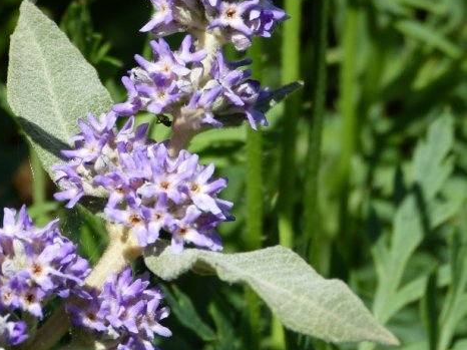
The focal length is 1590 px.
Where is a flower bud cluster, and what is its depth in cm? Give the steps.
Position in the image: (144, 185)
Opposite edges: (64, 150), (218, 223)
Span in pixels = √((218 - 64)² + (223 - 150)²) = 170 px
Actual span ≈ 3.5 cm
Distance from the camera = focal length · actual span / span in pixels = 1590 · 3.5 / 170 = 32.7 cm
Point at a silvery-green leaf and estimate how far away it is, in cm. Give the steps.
Position in the image: (284, 291)
Opposite edges: (167, 247), (398, 343)
Span in pixels = √((398 - 167)² + (343 - 247)²) = 250 px
Actual span ≈ 4.9 cm
Distance from the camera = focal length · actual span / span in pixels = 1590 · 4.9 / 250 = 31.2 cm
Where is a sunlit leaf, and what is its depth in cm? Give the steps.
Position in the image: (49, 84)
Opposite edges: (27, 0), (51, 175)
Span in pixels = √((51 - 27)² + (175 - 0)²) = 177 px
Actual span ≈ 4.1 cm
Distance from the camera = focal length · actual span / span in pixels = 1590 · 4.1 / 177 = 36.8 cm
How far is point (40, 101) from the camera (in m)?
0.368
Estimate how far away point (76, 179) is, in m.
0.342
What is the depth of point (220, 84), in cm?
33.9
